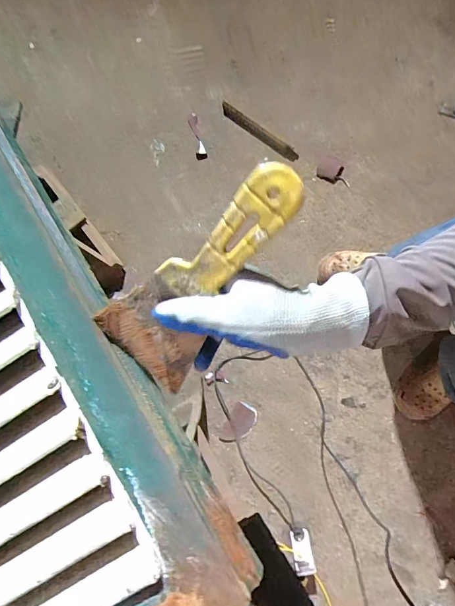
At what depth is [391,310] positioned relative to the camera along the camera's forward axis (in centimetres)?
26.1

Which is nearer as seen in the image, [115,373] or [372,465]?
[115,373]

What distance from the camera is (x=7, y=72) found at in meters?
1.34

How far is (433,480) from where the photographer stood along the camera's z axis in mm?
1088

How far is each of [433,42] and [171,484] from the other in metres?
1.68

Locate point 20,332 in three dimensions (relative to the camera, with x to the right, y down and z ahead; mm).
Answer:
(-184, 26, 329)

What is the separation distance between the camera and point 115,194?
1.25 metres

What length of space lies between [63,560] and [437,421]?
110.1 cm

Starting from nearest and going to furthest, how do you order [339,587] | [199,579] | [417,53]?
[199,579] < [339,587] < [417,53]

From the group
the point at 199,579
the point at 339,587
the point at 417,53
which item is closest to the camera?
the point at 199,579

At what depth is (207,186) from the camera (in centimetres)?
126.8

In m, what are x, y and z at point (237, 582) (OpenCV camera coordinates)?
(0.008, 0.214, 0.282)

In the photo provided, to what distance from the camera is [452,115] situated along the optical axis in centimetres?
121.0

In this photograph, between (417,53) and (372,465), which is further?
(417,53)

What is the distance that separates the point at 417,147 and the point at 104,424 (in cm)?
130.7

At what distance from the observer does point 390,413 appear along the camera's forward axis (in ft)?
3.62

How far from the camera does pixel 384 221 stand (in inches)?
46.38

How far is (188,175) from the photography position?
4.180ft

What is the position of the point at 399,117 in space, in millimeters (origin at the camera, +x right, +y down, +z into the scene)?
(605, -655, 1307)

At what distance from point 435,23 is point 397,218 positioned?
759 mm

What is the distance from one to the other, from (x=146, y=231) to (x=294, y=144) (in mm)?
562

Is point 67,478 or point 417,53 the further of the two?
point 417,53

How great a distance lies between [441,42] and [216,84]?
32.56 inches
